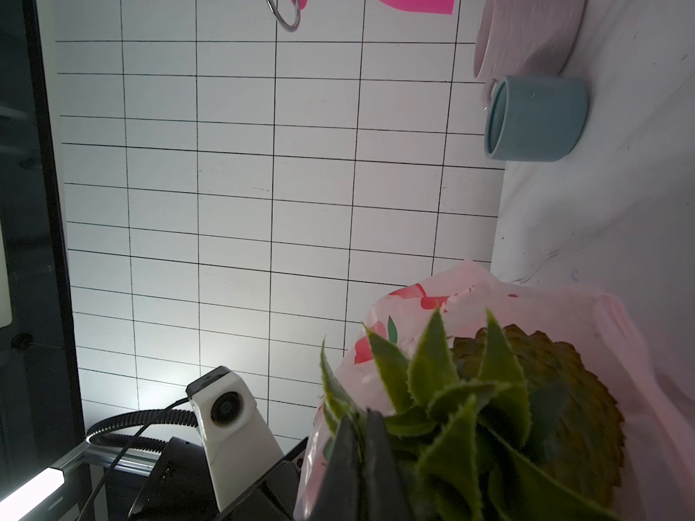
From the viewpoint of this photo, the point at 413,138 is 54.1 centimeters away.
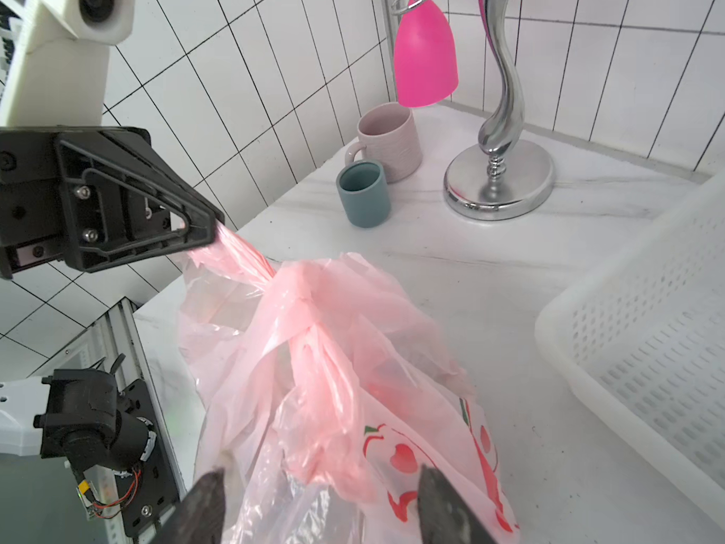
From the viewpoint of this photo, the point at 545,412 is 37.1 centimeters away.
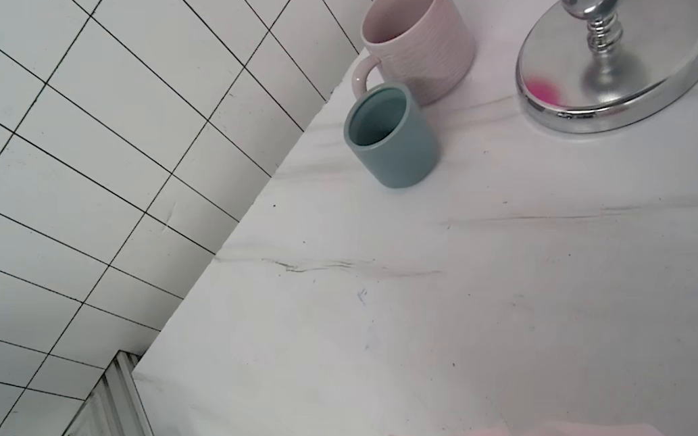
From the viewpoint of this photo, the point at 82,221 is 53.5 centimeters away.
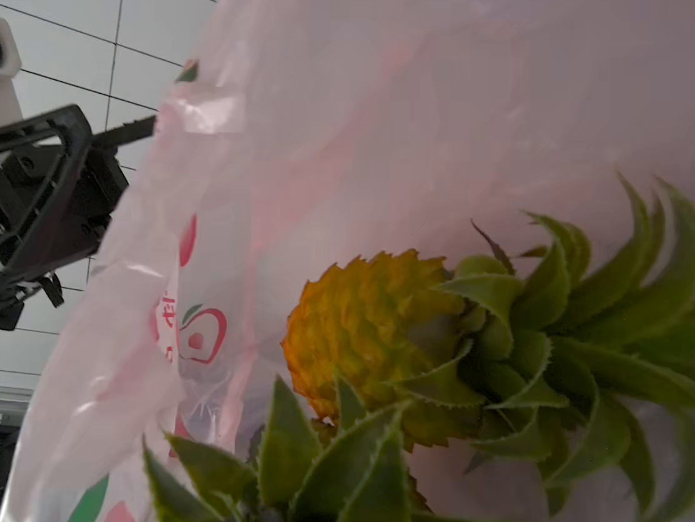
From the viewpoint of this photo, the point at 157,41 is 53.1 centimeters away.
